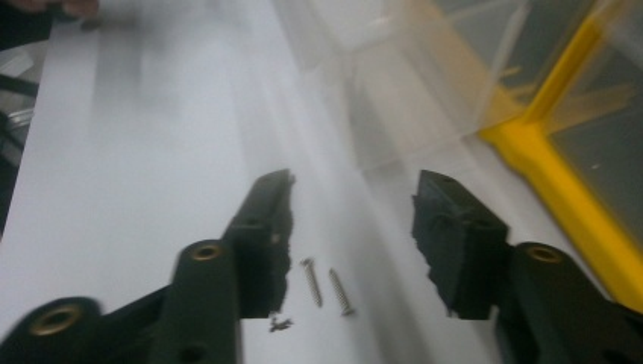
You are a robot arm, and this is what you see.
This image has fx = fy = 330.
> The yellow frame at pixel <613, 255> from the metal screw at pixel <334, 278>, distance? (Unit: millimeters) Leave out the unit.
124
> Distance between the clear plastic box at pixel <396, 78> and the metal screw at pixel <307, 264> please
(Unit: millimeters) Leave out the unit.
107
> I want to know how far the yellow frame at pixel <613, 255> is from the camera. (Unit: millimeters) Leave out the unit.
140
